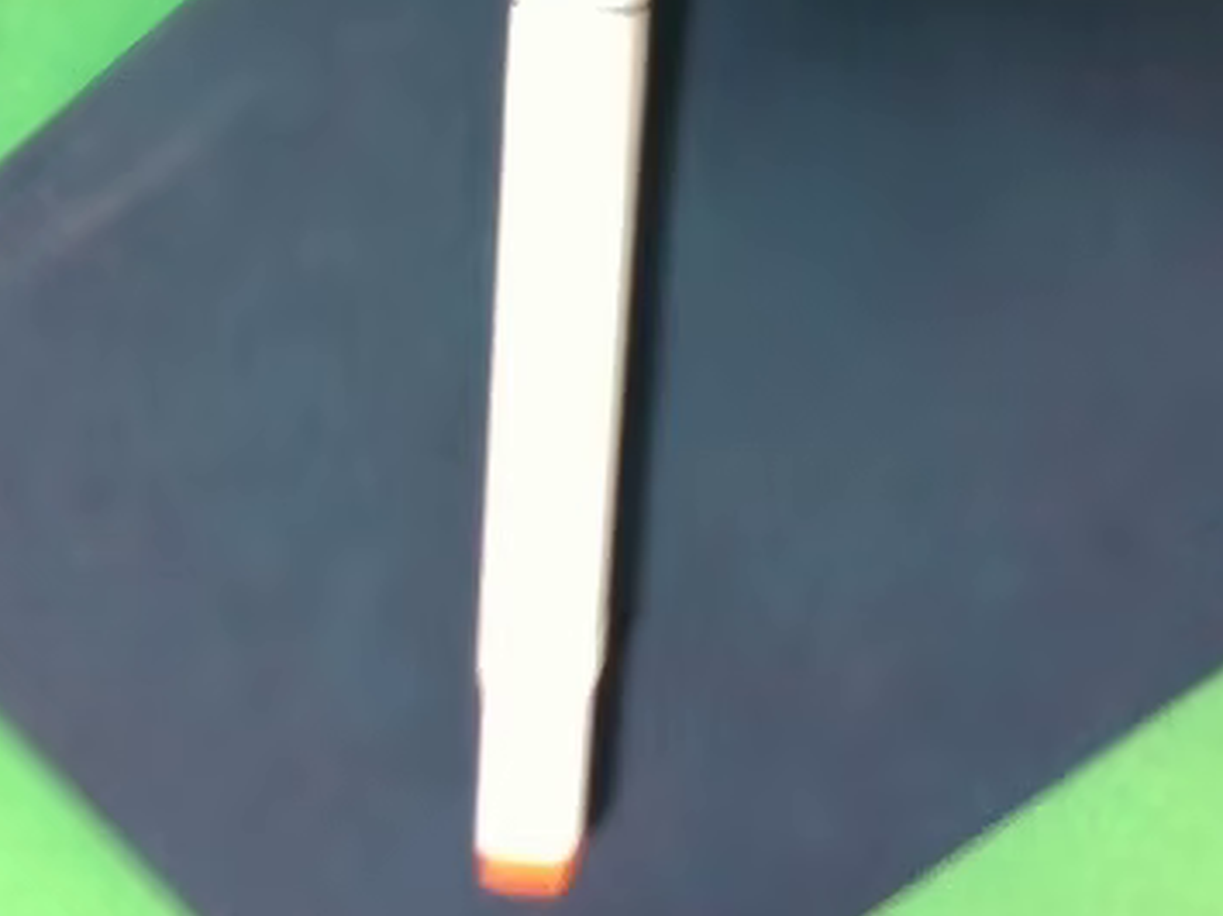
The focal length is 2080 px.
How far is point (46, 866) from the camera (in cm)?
31.5
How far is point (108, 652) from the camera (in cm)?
29.4
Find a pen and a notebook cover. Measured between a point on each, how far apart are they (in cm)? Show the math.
Pen: at (577, 18), depth ≈ 25.5 cm
Notebook cover: at (1128, 229), depth ≈ 27.2 cm
Difference in the image plane ≈ 7.6 cm
Depth difference = 27.2 − 25.5 = 1.7 cm
Distance = √(difference in the image plane² + depth difference²) = √(7.6² + 1.7²) = 7.8 cm
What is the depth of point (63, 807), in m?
0.313
